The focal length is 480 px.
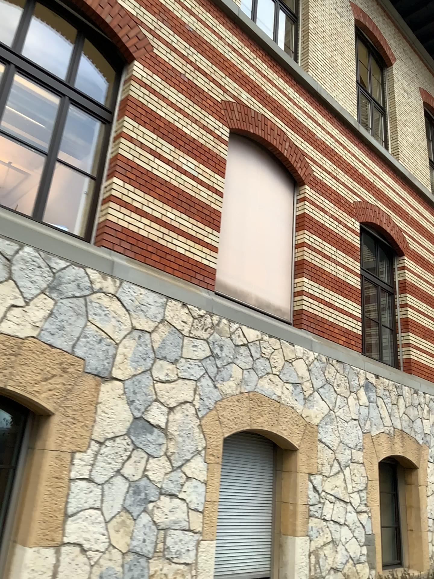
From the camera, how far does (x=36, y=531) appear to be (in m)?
3.60

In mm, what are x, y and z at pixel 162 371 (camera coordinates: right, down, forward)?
(-526, 861, 4730)

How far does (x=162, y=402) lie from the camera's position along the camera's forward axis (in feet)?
15.3

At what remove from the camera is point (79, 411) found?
403 cm

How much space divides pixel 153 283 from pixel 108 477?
73.6 inches

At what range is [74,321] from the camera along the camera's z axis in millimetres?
4180

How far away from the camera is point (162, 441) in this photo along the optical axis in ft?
14.9

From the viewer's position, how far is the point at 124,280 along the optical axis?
4.64 metres

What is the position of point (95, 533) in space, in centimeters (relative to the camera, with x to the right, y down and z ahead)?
(-98, 203, 389)

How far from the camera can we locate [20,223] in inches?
162

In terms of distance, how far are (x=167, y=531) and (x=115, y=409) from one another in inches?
48.6

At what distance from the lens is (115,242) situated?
496 centimetres

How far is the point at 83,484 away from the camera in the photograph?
3.93 m

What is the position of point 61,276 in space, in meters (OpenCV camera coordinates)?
(-1.35, -0.06, 4.17)
